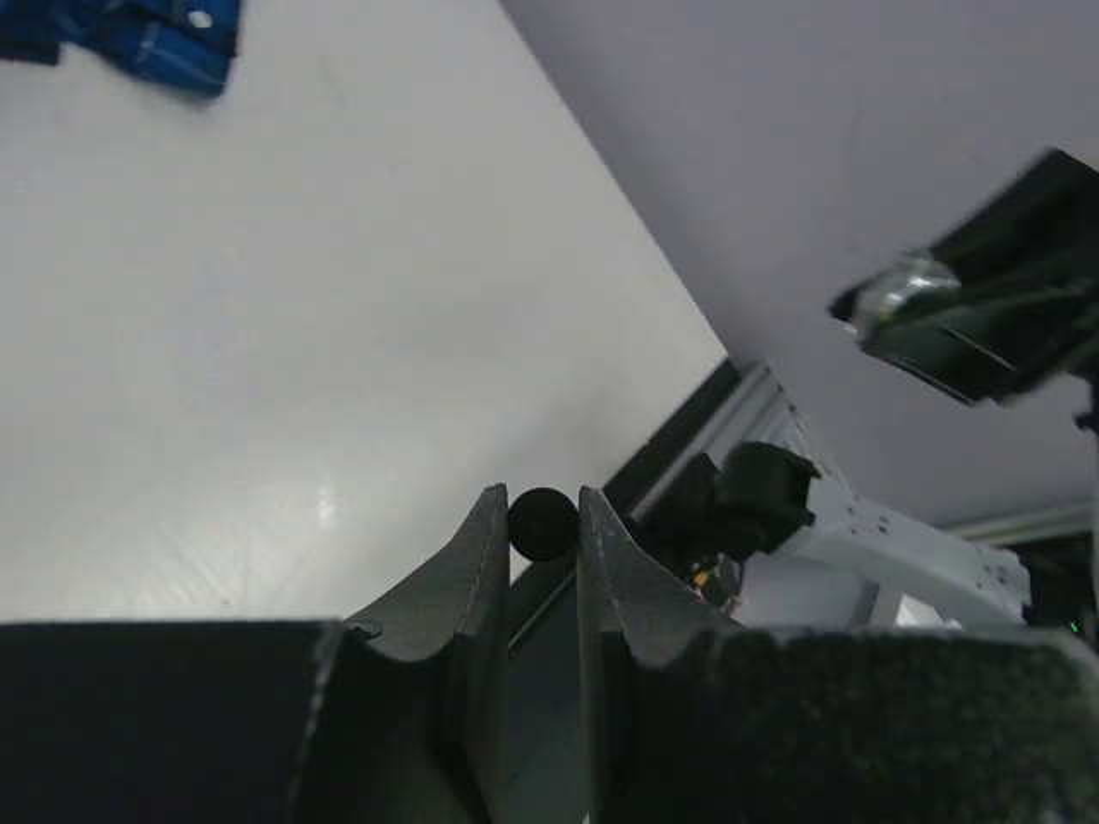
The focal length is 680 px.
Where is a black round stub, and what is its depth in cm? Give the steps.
Location: (543, 519)
Endpoints: (543, 488), (543, 560)
Size in the image = 560 − 488 = 72 px
True size ≈ 1.5 cm
Depth = focal length × true size / size in the image = 680 × 1.5 / 72 = 14.2 cm
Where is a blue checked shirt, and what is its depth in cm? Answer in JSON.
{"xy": [177, 43], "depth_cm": 49.3}
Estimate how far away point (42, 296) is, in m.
0.399
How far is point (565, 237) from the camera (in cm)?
70.6
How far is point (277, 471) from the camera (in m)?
0.451
